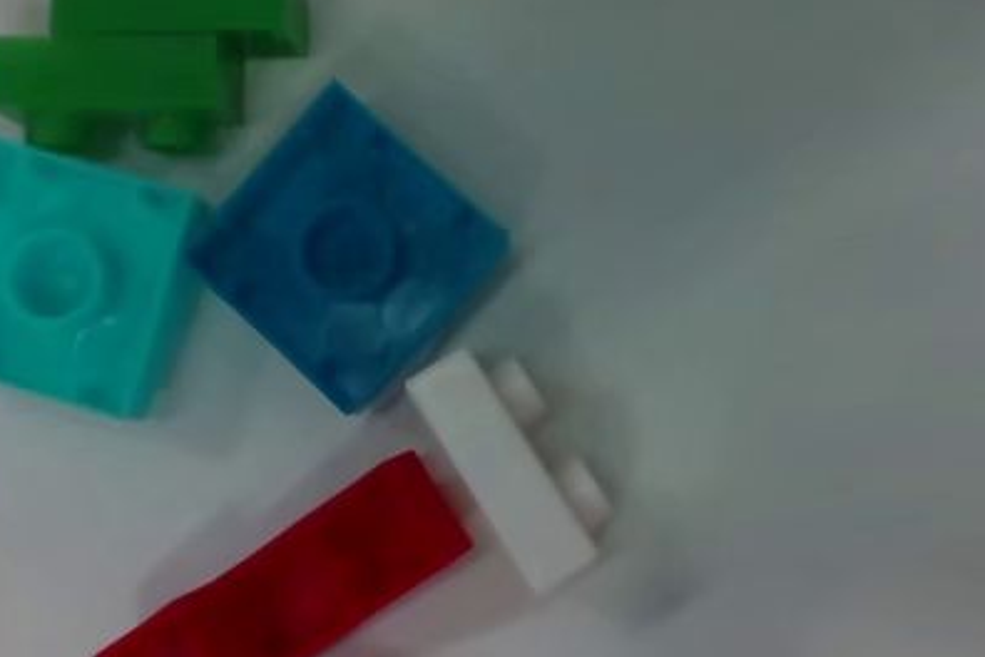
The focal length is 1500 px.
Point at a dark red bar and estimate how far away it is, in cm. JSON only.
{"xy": [386, 536], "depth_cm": 19.1}
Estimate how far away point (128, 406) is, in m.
0.195
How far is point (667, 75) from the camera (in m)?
0.205
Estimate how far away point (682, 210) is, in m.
0.203
